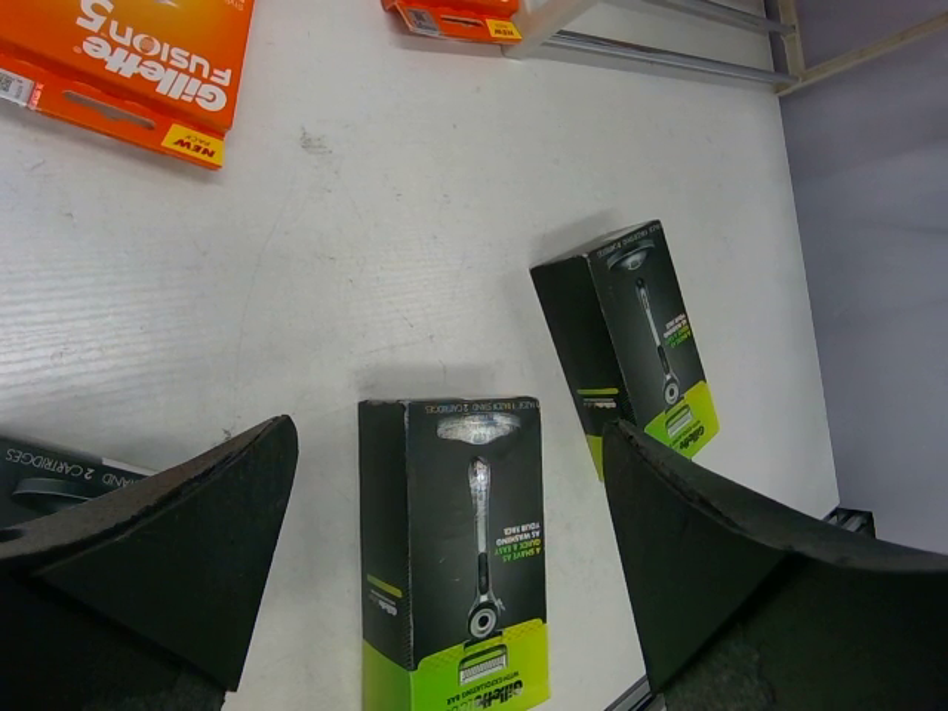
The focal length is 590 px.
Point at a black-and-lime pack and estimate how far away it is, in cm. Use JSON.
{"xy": [449, 467], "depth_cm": 31.4}
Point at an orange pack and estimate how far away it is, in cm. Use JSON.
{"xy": [142, 73], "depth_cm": 26.0}
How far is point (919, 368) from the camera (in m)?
0.69
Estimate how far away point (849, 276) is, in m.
0.72
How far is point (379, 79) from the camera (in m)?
0.36
